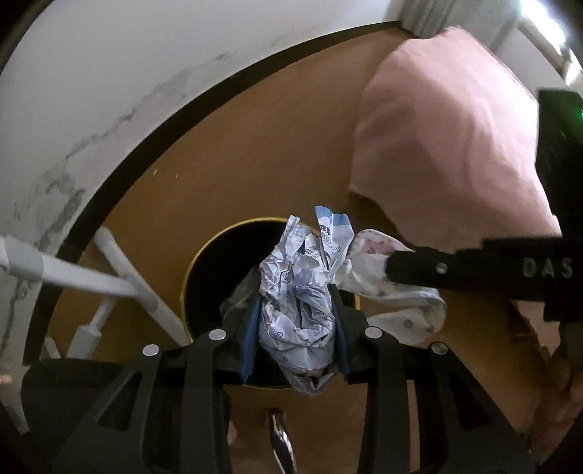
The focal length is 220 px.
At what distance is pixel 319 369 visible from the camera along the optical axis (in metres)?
0.093

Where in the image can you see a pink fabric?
[456, 146]

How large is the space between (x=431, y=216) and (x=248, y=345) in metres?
0.357

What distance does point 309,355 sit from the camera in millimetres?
91

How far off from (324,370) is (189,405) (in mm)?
70

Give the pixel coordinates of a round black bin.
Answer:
(226, 263)

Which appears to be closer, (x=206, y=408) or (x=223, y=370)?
(x=206, y=408)

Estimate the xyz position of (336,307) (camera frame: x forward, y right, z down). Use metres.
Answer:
(0.101, 0.021, 0.032)

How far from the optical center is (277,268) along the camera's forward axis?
118 millimetres

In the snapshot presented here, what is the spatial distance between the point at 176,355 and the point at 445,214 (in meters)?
0.380

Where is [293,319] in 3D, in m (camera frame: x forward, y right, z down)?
(0.103, 0.001, 0.039)

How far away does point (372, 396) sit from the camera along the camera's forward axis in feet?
0.171

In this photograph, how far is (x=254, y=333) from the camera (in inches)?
3.70

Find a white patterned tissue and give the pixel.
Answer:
[397,310]

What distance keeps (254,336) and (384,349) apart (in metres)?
0.056

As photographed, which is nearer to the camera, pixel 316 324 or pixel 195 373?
pixel 195 373

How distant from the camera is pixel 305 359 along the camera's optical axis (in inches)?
3.53

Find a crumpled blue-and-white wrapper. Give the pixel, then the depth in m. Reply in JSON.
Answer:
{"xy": [295, 325], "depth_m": 0.102}

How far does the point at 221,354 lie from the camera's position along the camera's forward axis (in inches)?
2.88

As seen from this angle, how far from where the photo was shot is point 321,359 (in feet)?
0.295
